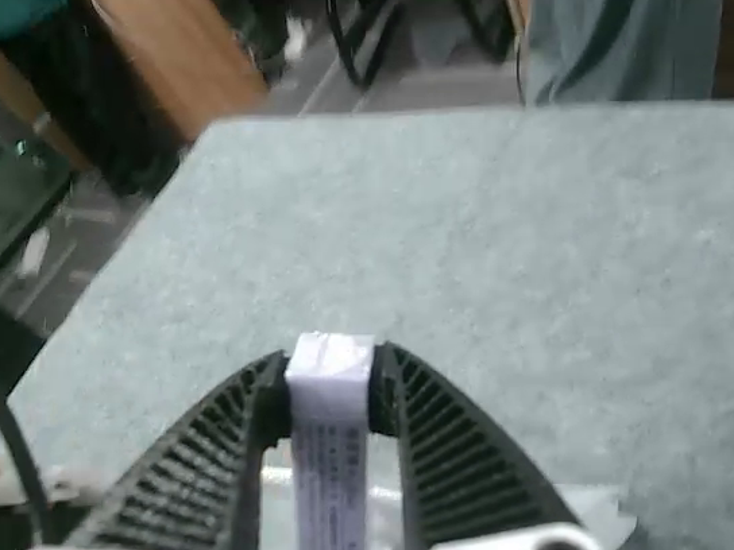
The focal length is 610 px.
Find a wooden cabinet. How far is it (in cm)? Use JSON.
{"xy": [167, 42], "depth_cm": 173.5}
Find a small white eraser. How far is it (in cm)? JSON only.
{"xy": [329, 473], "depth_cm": 13.1}
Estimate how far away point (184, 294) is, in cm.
54.8
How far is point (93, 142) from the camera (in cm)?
182.7
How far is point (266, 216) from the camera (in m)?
0.561
